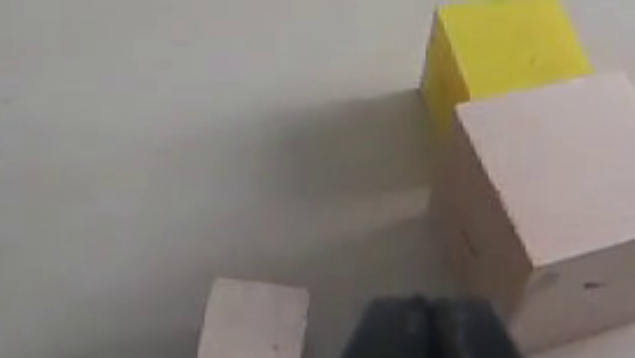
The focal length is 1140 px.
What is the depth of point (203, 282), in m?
0.484
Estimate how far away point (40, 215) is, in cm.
49.5
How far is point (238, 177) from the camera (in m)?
0.521
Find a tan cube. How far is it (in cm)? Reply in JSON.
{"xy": [568, 217], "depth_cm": 43.4}
